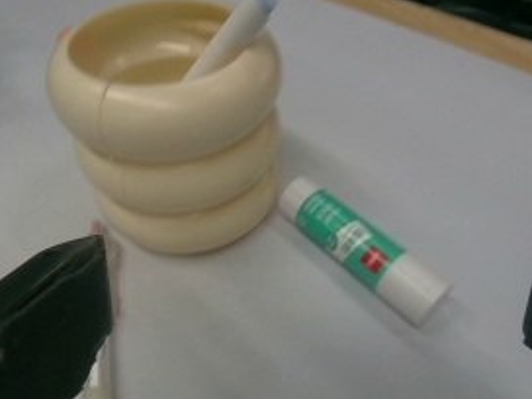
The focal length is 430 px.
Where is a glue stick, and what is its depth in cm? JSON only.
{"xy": [358, 245], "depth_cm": 20.6}
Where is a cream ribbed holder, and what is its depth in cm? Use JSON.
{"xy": [177, 139], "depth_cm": 16.3}
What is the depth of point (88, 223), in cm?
24.3
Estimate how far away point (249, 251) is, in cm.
23.1
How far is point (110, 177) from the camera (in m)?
0.184
